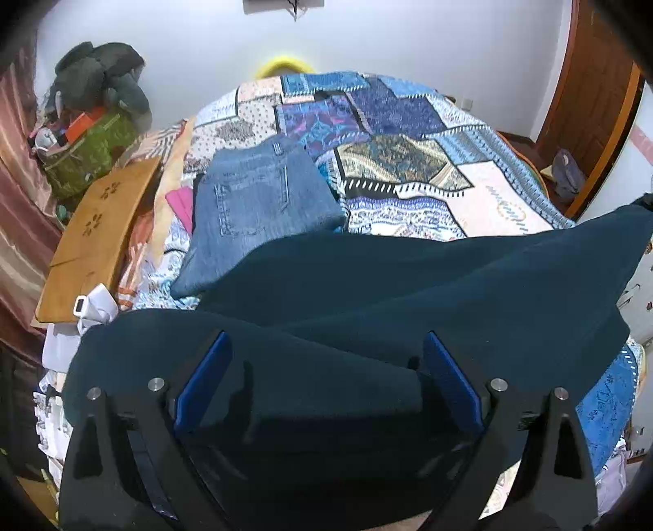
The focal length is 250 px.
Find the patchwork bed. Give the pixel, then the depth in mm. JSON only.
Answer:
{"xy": [408, 163], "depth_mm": 382}

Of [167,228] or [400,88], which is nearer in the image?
[167,228]

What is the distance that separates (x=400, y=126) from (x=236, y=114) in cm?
41.7

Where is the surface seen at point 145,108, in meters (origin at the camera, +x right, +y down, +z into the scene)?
(-1.102, -0.936, 0.994)

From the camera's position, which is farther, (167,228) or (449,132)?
(449,132)

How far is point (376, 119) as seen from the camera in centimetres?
52.8

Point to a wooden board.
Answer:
(98, 241)

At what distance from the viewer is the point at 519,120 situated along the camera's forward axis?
1.411m

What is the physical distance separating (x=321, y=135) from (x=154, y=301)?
1.509ft

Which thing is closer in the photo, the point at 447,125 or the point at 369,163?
the point at 369,163

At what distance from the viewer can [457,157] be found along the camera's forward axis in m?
0.432

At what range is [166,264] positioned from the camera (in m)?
0.331

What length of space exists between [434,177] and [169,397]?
0.445 m

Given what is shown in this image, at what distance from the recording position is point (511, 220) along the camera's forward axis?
0.303 meters

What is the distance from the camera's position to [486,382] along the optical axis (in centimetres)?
6.7

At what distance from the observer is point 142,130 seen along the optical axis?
44.69 inches

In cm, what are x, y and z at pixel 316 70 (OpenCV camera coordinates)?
(-6.6, -110.1, 112.5)

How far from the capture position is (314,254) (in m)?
0.227

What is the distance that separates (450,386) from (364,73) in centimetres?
87.4
